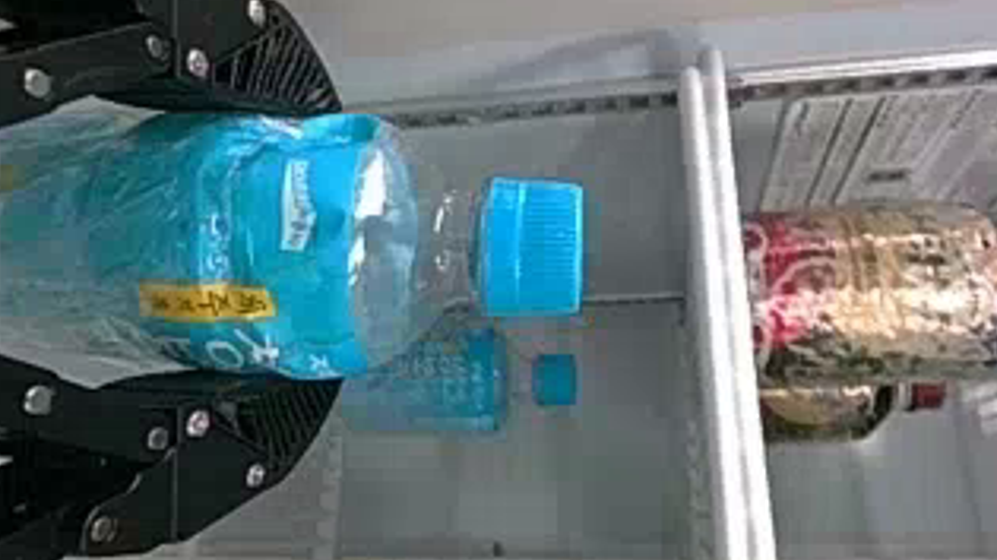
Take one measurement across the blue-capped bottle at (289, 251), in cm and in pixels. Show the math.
True size ≈ 5.6 cm
Edge pixels: (289, 121), (289, 374)
Size in the image = 374 − 121 = 253 px
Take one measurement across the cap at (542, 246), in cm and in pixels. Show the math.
True size ≈ 2.3 cm
Edge pixels: (482, 246), (580, 246)
Size in the image = 580 − 482 = 98 px
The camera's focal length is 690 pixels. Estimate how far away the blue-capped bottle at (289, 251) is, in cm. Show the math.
Distance from the camera = focal length × true size ÷ size in the image = 690 × 5.6 ÷ 253 = 15.3 cm
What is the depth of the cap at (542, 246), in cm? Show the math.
Distance from the camera = focal length × true size ÷ size in the image = 690 × 2.3 ÷ 98 = 16.2 cm
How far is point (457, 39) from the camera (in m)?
0.26
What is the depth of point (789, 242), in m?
0.23
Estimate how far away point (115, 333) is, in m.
0.15
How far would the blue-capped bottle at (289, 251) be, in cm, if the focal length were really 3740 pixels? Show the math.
Distance from the camera = focal length × true size ÷ size in the image = 3740 × 5.6 ÷ 253 = 82.8 cm
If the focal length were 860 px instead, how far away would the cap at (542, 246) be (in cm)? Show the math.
Distance from the camera = focal length × true size ÷ size in the image = 860 × 2.3 ÷ 98 = 20.2 cm
